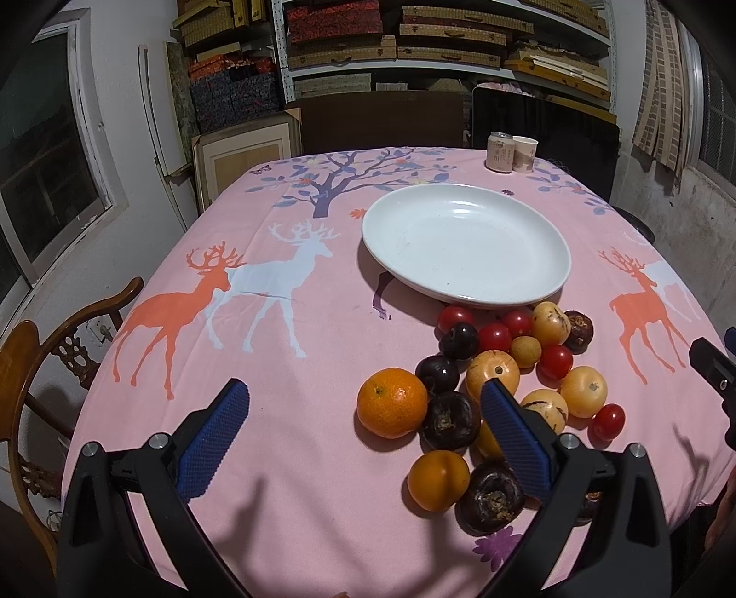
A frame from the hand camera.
Operator: What distance is pixel x=349, y=157 from the camera at (cm)? A rough figure will do. Don't use digits.
Robot: Sixty-four centimetres.
Operator: What distance is pixel x=384, y=356 from the camera at (cm)? A rough figure will do. Don't use digits.
Robot: Twenty-three centimetres.
Operator: What distance is pixel x=245, y=366 from the camera at (cm)? A rough figure will do. Don't use digits.
Robot: Twenty-three centimetres.
Operator: What distance is pixel x=148, y=180 from the camera at (cm)? A rough figure will do. Don't use digits.
Robot: One hundred one centimetres.
Operator: What distance is pixel x=346, y=185 from the camera at (cm)? A rough figure will do. Don't use digits.
Robot: Fifty centimetres.
Operator: What distance is pixel x=301, y=215 from the camera at (cm)? A rough figure will do. Don't use digits.
Robot: Forty-two centimetres.
Operator: Is the gap between the camera and pixel x=473, y=180 smaller than 90 centimetres?
Robot: Yes.
Operator: Estimate the true distance between pixel x=245, y=366 and pixel x=473, y=180. Report lengths in cm. A rough figure will do. Don't use digits.
Robot: Fifty-three centimetres.
